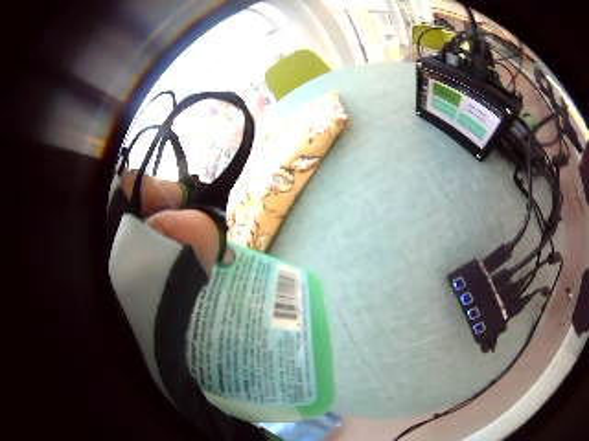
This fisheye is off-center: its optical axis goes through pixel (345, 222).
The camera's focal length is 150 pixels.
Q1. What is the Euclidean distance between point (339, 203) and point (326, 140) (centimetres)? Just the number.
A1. 10.4

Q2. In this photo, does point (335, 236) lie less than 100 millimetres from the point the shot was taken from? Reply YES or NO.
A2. NO

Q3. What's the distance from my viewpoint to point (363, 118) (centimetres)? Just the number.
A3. 22.1

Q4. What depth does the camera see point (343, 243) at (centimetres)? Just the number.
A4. 19.3

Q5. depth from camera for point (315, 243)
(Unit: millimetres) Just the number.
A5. 207

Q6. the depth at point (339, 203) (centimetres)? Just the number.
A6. 20.5

